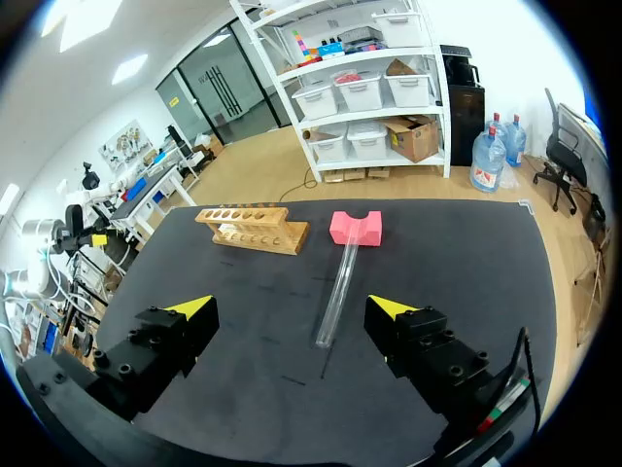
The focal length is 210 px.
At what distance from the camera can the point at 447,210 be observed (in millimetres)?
301

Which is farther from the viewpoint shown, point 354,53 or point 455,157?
point 455,157

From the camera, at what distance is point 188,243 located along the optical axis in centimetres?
53.6

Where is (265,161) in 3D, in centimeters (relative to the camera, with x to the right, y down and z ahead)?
(-41.7, -84.2, 257.3)

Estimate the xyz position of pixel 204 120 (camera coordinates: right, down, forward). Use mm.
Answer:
(-2044, -2335, 3743)

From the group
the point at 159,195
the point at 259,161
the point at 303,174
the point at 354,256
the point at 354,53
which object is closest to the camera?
the point at 354,256

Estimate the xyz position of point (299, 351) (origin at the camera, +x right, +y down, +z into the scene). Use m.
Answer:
(0.003, 0.173, 0.247)

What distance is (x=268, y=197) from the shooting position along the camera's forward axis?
1.992m

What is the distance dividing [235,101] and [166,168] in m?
2.389

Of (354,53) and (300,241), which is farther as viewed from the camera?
(354,53)

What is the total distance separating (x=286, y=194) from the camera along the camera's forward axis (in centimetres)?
191.0

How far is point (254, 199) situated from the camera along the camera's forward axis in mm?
2061

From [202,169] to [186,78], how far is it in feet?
7.008

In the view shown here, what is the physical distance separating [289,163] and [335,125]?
806 mm

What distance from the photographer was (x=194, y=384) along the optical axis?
24.5 centimetres

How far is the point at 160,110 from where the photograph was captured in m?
3.615

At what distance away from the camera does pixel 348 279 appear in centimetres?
28.5

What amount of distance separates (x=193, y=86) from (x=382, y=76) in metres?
3.877

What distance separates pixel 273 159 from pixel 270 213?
2.384 m

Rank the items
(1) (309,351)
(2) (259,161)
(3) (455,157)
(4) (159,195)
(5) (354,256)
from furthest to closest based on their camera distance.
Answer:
(4) (159,195) > (2) (259,161) > (3) (455,157) > (5) (354,256) > (1) (309,351)

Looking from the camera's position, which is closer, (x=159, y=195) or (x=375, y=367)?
(x=375, y=367)

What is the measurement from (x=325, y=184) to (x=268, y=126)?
7.823 feet

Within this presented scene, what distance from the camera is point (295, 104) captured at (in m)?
2.982
